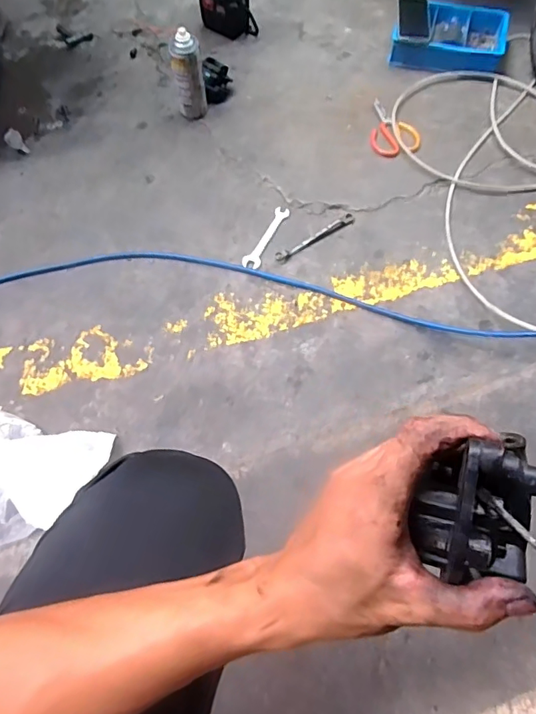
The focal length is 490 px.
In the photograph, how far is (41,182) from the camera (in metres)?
1.040

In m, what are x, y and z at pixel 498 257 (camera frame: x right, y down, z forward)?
(0.449, -0.194, 0.959)

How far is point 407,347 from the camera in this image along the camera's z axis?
2.953 ft

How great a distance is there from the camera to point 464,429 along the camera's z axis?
0.249 metres

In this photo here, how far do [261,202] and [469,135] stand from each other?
1.573 ft

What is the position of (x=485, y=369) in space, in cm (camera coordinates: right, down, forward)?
(38.9, 2.2, 87.9)

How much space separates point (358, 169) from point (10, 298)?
0.744 meters

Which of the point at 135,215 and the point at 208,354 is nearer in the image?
the point at 208,354

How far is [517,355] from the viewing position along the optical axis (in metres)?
0.879

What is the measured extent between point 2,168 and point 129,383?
57.8cm

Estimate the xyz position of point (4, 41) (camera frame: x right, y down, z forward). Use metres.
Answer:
(-0.616, -0.739, 1.153)

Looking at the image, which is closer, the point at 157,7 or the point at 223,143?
the point at 223,143

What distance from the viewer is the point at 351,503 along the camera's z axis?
0.860 ft

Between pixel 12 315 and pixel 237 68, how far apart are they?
2.476ft

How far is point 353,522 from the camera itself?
0.841 ft

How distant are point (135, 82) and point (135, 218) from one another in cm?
37.3

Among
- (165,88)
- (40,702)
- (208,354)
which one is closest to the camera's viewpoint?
(40,702)

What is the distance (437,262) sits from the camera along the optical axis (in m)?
0.962

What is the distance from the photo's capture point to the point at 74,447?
2.683 ft

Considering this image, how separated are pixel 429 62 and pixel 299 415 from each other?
0.864 meters

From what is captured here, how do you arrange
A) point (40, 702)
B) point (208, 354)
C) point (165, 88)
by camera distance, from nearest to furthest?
point (40, 702) < point (208, 354) < point (165, 88)

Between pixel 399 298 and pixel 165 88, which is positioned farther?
pixel 165 88

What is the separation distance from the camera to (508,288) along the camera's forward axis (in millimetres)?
936
